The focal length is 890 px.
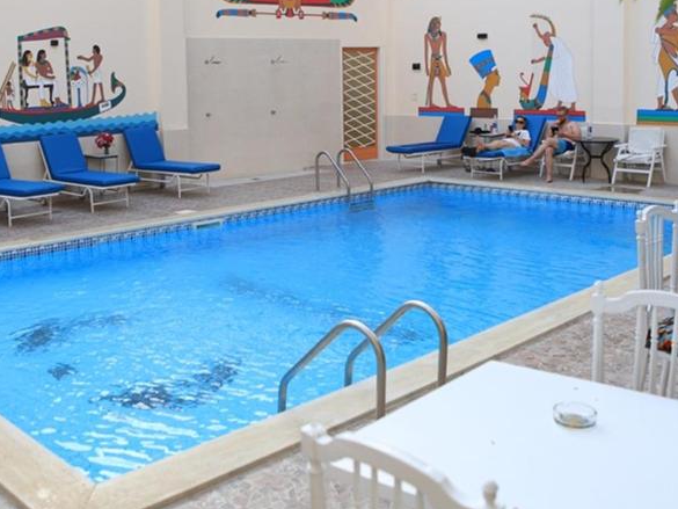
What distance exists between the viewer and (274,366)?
18.7 feet

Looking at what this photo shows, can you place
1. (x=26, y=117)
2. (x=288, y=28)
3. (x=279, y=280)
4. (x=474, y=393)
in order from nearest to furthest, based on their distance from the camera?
(x=474, y=393), (x=279, y=280), (x=26, y=117), (x=288, y=28)

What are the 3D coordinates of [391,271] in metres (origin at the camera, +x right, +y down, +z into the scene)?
(0.47, 0.16, 8.18)

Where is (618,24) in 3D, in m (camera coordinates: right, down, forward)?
(3.68, -3.05, 12.25)

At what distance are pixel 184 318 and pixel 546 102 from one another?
8279 mm

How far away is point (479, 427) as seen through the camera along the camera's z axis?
2.35 metres

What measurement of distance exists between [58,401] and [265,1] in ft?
31.5

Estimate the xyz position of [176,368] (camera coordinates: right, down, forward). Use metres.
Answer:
(-1.03, 0.72, 5.64)

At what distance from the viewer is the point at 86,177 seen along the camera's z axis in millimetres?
10342

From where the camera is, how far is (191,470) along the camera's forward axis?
353 centimetres

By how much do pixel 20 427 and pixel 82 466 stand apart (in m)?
0.62

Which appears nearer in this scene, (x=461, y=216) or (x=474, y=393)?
(x=474, y=393)

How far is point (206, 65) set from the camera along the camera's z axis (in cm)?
1277

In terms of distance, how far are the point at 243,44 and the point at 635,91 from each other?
550 cm

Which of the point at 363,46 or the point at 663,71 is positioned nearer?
the point at 663,71

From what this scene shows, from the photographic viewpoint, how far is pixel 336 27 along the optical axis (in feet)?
47.5

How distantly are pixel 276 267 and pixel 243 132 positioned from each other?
18.0 feet

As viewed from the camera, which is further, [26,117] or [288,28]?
[288,28]

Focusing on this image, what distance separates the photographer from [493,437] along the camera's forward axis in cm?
229

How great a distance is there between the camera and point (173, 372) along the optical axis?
5.55 m

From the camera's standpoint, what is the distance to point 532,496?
199 cm

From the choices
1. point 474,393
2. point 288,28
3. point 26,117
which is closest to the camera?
point 474,393

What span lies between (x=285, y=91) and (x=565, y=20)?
4.17 meters
